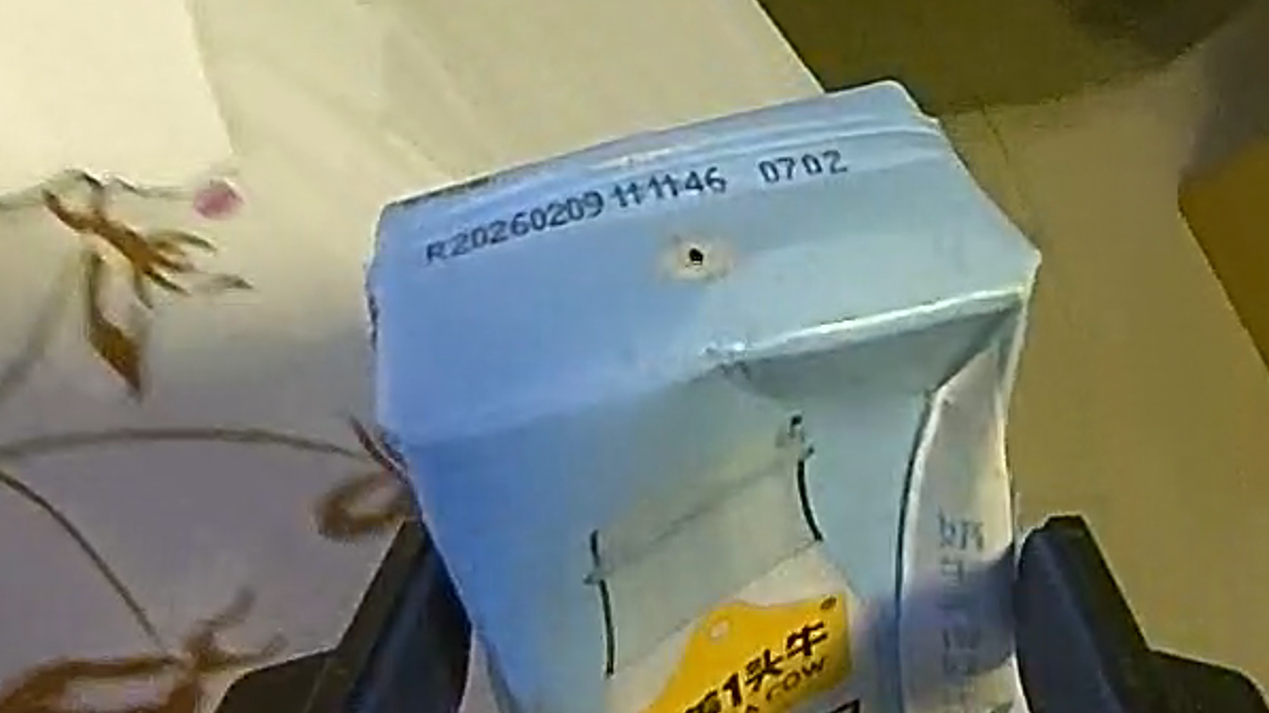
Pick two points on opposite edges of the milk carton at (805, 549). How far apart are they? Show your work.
Actual span ≈ 4.8 cm
Edge pixels: (478, 643), (1008, 491)
Apparent span = √((1008 - 478)² + (643 - 491)²) = 551 px
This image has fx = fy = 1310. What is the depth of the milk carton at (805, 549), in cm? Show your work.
Distance from the camera = focal length × actual span / apparent span = 1310 × 4.8 / 551 = 11.4 cm
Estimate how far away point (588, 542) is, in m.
0.103
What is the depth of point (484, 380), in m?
0.101
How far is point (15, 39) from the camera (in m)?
0.240
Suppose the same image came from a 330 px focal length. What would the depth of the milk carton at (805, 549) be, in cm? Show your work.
Distance from the camera = focal length × actual span / apparent span = 330 × 4.8 / 551 = 2.9 cm
